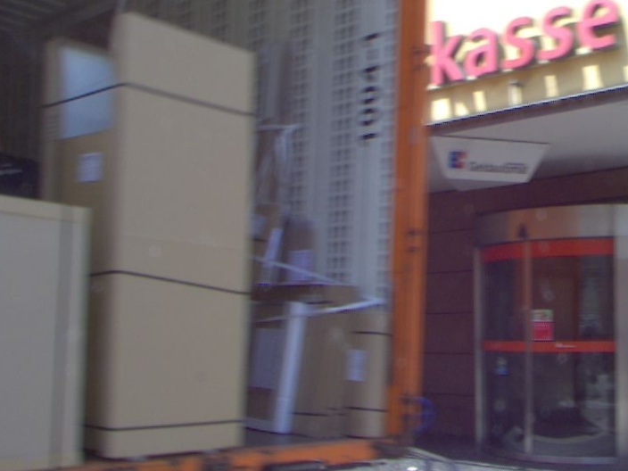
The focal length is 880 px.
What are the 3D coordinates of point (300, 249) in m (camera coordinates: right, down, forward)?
(-0.06, 0.08, 4.99)

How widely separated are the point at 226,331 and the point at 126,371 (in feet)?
1.52

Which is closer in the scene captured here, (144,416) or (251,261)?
(144,416)

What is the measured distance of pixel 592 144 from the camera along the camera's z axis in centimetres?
817

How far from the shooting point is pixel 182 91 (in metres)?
3.66

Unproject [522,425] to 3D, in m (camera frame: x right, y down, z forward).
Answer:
(2.59, 2.28, 10.59)

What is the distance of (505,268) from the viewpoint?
35.2ft

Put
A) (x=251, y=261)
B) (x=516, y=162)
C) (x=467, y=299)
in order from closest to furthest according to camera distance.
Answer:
(x=251, y=261), (x=516, y=162), (x=467, y=299)

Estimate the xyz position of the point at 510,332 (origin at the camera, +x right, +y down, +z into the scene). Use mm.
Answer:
(2451, 1150, 10663)

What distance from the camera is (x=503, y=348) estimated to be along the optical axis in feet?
29.7

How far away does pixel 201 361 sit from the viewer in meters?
3.64

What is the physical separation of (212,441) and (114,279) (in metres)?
0.74

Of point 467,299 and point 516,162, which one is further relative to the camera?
point 467,299

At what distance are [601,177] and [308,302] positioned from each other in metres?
5.92

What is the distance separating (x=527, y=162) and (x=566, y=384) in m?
3.84

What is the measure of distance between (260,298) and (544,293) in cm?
697

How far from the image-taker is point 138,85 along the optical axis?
11.6ft

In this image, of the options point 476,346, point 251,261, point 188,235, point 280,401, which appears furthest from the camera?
point 476,346

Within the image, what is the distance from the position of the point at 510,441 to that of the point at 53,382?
7.92 m

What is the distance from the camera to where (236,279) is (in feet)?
12.4

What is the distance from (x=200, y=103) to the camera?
370cm

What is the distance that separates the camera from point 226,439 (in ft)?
12.1
